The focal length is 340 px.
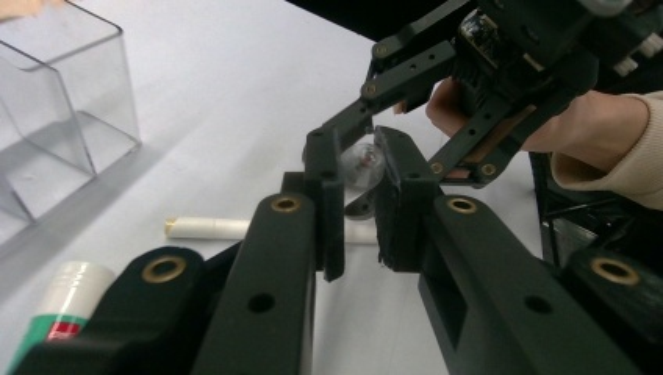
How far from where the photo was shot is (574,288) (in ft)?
0.206

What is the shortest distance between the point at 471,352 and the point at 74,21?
245mm

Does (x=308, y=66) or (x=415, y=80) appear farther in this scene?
(x=308, y=66)

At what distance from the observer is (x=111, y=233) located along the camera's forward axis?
0.198 meters

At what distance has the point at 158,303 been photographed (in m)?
0.055

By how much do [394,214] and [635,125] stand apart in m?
0.228

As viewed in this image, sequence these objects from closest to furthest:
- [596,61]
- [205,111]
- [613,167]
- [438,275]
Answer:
1. [438,275]
2. [596,61]
3. [613,167]
4. [205,111]

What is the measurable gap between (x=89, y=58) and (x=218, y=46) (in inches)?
7.91

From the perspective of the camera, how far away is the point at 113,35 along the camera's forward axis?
0.585 feet

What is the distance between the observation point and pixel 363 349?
196mm

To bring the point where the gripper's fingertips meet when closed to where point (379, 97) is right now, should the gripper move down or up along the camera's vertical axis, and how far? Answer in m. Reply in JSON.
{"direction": "up", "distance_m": 0.040}

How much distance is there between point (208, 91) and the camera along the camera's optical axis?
0.303 meters

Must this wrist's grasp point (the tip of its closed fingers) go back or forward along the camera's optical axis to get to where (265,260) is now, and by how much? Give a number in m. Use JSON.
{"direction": "back", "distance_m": 0.044}

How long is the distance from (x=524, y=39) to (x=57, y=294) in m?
0.238

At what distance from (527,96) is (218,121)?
0.226 m

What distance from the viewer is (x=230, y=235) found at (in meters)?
0.210

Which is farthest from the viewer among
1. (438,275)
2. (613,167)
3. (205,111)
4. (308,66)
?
(308,66)

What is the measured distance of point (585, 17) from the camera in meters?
0.128

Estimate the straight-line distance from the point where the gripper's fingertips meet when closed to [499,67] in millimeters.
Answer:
98

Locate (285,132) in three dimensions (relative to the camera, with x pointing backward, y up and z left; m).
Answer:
(-0.296, 0.048, 0.040)

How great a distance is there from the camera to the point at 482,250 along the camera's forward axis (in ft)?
0.215

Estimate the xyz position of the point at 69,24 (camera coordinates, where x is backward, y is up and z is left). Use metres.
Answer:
(-0.190, 0.092, 0.148)

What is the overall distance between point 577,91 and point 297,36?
0.333m

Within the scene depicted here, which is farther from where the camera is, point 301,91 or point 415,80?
point 301,91

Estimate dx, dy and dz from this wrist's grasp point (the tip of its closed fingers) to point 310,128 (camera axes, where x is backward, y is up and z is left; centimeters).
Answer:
(-20.0, 4.9, 2.4)

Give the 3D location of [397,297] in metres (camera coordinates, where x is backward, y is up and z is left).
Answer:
(-0.223, -0.072, -0.044)

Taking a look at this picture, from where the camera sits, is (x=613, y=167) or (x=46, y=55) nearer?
(x=46, y=55)
